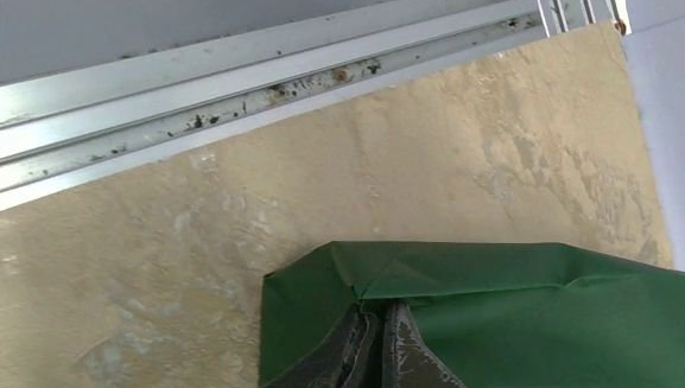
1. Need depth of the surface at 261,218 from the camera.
7.9in.
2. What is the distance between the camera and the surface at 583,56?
11.5in.
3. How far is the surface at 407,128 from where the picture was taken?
9.2in.
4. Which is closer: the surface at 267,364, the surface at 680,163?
The surface at 267,364.
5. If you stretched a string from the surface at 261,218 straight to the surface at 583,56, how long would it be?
8.5in.
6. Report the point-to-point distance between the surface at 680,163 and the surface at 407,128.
8.8in.
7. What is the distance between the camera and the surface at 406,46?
10.3in.
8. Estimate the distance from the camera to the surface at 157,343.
7.1in.
